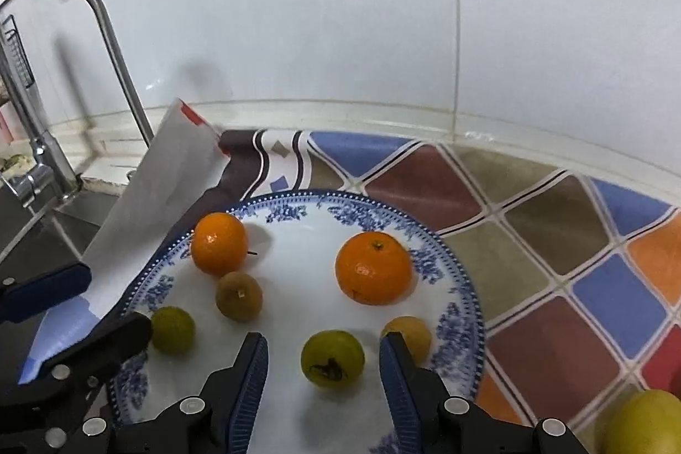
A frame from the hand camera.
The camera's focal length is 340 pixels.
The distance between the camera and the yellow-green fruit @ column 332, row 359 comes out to 146 mm.
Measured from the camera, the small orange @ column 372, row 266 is 174 mm away.
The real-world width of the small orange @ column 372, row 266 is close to 41 mm.
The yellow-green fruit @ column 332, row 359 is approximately 29 mm in width.
